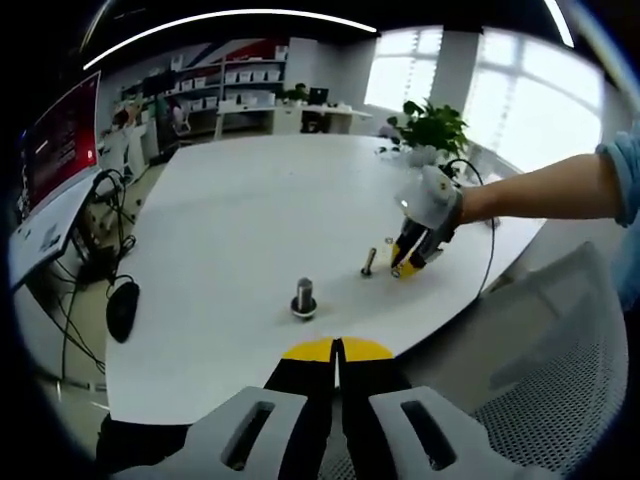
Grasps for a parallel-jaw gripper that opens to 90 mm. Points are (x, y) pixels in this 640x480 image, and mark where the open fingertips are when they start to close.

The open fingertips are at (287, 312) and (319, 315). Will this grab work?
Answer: No

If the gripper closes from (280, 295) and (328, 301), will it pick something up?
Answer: Yes

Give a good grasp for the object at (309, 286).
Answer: [[289, 295], [320, 298]]

